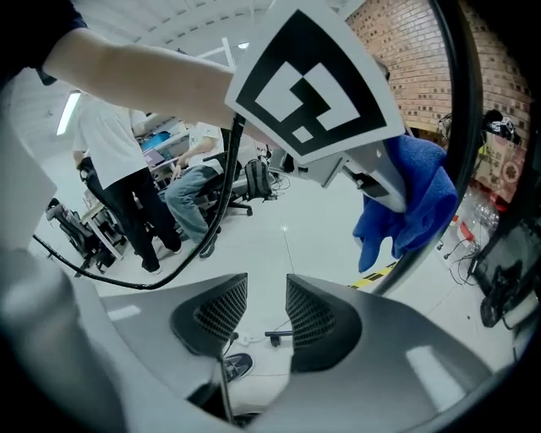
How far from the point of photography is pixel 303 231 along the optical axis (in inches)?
35.34

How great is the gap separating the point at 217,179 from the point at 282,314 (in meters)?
0.969

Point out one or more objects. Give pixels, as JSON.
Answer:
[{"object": "cloth", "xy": [425, 196]}]

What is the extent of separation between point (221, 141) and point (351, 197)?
1272 millimetres

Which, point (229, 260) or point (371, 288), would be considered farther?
point (229, 260)

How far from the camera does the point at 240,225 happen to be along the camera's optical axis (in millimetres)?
1127

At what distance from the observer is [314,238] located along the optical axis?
0.825m

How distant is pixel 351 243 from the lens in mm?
705

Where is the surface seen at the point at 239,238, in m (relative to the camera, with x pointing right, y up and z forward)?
(-0.216, -0.207, 0.982)

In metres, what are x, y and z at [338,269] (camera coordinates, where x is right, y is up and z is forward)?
(0.382, -0.305, 0.604)

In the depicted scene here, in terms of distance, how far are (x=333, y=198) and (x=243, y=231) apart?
2.903 feet

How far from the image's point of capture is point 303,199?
124.8 cm

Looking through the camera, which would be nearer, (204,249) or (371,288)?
(371,288)

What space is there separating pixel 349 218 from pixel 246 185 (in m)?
1.211

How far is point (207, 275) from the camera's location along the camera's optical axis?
0.752m

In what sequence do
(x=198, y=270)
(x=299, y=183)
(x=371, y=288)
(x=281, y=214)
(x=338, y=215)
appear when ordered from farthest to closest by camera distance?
(x=299, y=183) → (x=281, y=214) → (x=338, y=215) → (x=198, y=270) → (x=371, y=288)

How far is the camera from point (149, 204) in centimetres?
75.4

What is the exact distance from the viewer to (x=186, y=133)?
1.266 m
